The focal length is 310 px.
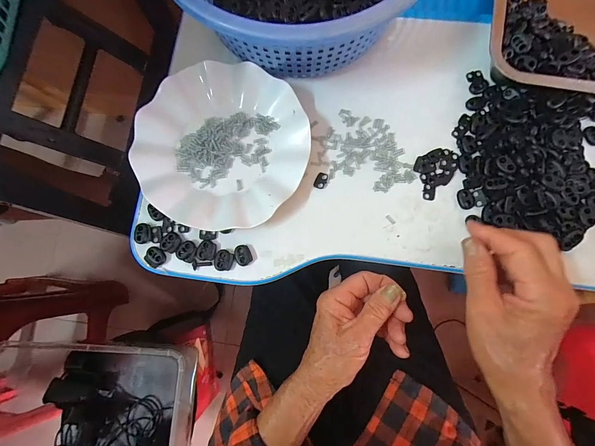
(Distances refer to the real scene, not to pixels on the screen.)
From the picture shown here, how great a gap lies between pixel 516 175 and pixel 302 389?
11.38 inches

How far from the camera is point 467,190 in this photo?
1.046 feet

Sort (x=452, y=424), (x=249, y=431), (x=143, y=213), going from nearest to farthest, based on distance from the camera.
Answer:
(x=249, y=431) → (x=143, y=213) → (x=452, y=424)

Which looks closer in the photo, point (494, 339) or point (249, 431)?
point (494, 339)

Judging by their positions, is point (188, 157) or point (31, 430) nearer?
point (188, 157)

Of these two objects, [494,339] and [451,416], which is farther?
[451,416]

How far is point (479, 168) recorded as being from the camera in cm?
31.7

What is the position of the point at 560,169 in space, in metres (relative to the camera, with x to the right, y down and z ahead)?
(0.259, -0.052, 0.301)

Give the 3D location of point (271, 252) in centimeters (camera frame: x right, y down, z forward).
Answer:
(-2.7, 3.1, 31.7)

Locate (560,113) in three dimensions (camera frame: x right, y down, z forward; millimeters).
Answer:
(270, -113, 313)

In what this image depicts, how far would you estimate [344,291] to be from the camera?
0.290 m

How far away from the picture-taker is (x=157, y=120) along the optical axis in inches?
13.12

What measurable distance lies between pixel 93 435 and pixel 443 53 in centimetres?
82.7

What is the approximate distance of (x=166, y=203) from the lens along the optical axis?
311 mm

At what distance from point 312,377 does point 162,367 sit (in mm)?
439

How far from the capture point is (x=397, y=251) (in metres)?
0.313

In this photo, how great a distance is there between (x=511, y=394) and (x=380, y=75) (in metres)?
0.330

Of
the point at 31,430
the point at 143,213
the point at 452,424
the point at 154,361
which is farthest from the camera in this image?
the point at 31,430

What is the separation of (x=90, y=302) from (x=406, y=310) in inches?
31.74

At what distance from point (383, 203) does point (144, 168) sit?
0.252 metres

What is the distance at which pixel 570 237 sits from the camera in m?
0.293

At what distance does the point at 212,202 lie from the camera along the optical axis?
0.318m

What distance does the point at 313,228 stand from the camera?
32.2cm
